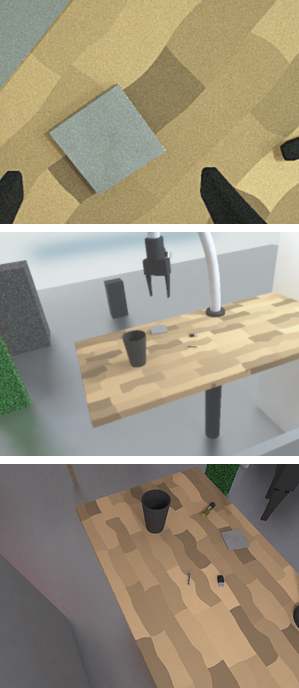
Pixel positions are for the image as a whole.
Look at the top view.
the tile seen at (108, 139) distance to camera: 29.2 centimetres
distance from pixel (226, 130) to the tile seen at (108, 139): 9.9 centimetres
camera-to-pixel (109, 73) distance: 28.5 centimetres
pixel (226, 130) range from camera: 30.8 centimetres
